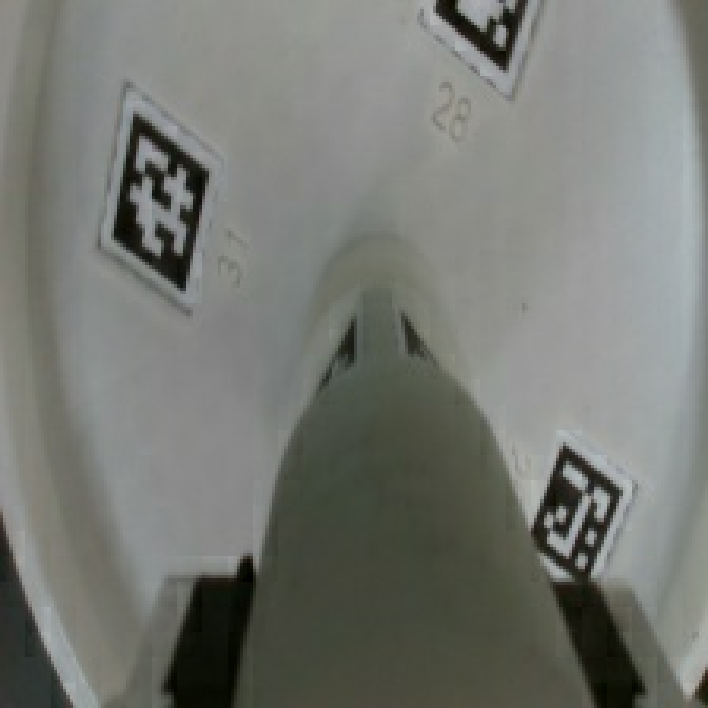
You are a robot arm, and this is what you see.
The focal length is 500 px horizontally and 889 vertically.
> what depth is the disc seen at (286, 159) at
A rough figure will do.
About 13 cm from the camera.
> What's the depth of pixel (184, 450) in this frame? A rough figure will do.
Its depth is about 14 cm.
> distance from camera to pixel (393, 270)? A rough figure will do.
I'd estimate 13 cm.
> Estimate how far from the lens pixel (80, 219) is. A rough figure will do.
Somewhere near 13 cm.
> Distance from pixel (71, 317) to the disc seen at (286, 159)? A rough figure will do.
Approximately 6 cm.
